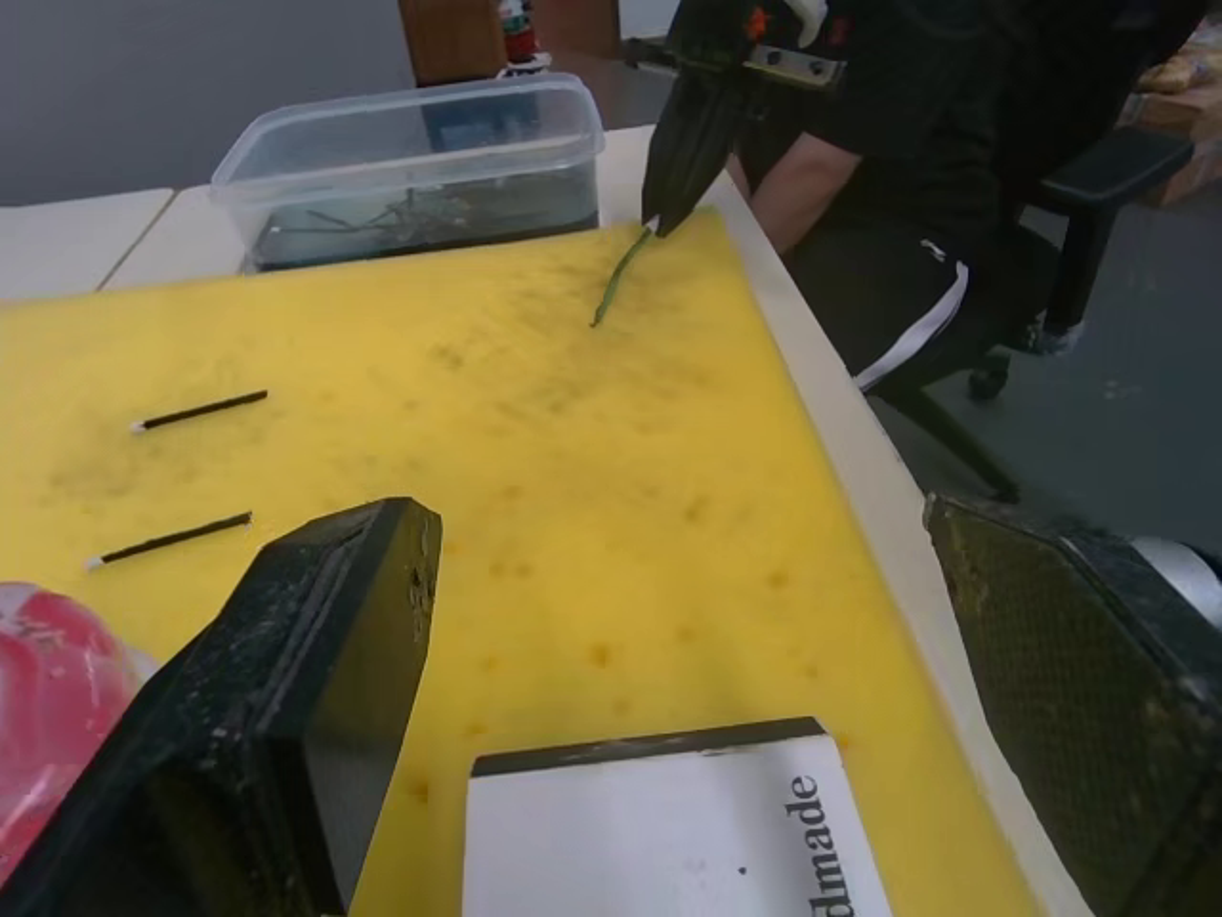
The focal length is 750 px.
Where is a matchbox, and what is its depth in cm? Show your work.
Pixel: (667, 820)
Edges: (466, 816), (860, 816)
Apparent size = 860 - 466 = 394 px
Physical size: about 8.2 cm
Depth = focal length * physical size / apparent size = 750 * 8.2 / 394 = 15.6 cm
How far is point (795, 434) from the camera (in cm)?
25.8
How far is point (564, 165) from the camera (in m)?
0.375
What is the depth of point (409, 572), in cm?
8.6
